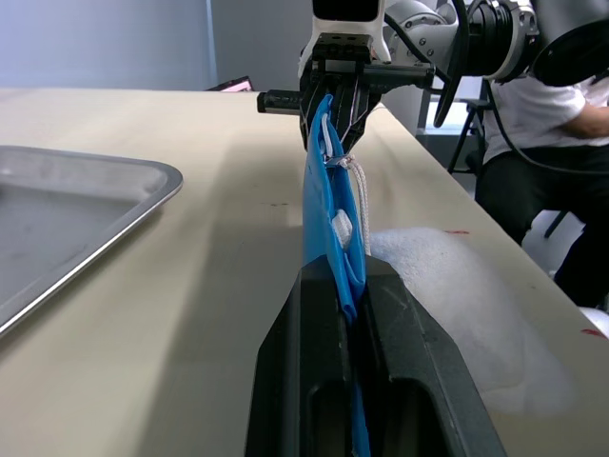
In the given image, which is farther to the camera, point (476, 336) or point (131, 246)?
point (131, 246)

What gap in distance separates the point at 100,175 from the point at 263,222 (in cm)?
14.7

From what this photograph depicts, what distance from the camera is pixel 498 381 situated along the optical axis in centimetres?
14.6

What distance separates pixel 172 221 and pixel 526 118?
3.249ft

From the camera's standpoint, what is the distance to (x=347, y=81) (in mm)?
227

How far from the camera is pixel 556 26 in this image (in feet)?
0.93

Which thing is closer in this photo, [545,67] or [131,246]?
[131,246]

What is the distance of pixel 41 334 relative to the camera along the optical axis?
167mm

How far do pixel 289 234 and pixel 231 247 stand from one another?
1.52 inches

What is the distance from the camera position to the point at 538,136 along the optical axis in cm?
94.2

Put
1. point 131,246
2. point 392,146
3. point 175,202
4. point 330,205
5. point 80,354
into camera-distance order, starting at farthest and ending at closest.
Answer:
point 392,146 > point 175,202 > point 131,246 > point 80,354 > point 330,205

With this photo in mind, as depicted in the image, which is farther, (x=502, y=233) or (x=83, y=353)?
(x=502, y=233)

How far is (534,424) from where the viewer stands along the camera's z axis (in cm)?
13.2

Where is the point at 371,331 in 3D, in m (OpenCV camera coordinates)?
(0.012, 0.018, 0.063)

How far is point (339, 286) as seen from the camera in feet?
0.23

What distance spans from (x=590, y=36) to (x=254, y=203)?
0.28 m

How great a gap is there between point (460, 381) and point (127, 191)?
0.29 meters

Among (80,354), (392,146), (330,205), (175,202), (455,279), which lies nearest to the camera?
(330,205)

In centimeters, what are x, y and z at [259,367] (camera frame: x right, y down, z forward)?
(-0.7, 2.3, 6.2)

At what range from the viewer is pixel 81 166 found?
302 mm

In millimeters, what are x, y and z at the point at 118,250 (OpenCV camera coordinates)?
(-112, 14, 227)

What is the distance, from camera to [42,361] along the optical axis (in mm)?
155

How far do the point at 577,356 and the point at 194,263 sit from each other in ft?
0.64
